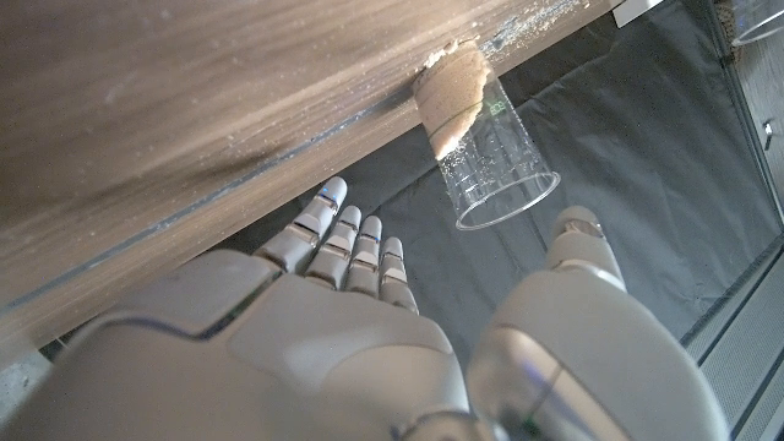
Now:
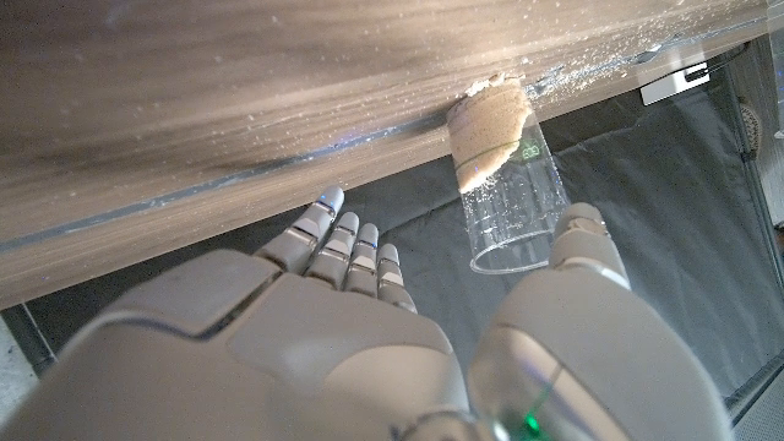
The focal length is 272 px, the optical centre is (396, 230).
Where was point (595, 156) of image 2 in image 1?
[573, 91]
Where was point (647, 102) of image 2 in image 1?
[621, 24]
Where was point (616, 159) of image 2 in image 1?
[594, 90]
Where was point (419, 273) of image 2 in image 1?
[416, 240]
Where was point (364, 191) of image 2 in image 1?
[351, 172]
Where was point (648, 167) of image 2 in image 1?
[627, 92]
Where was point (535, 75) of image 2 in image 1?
[491, 31]
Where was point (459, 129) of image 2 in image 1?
[425, 100]
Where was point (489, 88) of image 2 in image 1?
[446, 56]
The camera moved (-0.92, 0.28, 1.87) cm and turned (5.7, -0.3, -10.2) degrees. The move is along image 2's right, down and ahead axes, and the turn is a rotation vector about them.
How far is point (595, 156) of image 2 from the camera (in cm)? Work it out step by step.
In image 1: (573, 91)
Lens distortion: small, but non-square pixels can throw off triangulation
Depth ≈ 66.6 cm
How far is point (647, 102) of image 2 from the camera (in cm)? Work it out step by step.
In image 1: (621, 24)
Lens distortion: small, but non-square pixels can throw off triangulation
Depth ≈ 73.1 cm
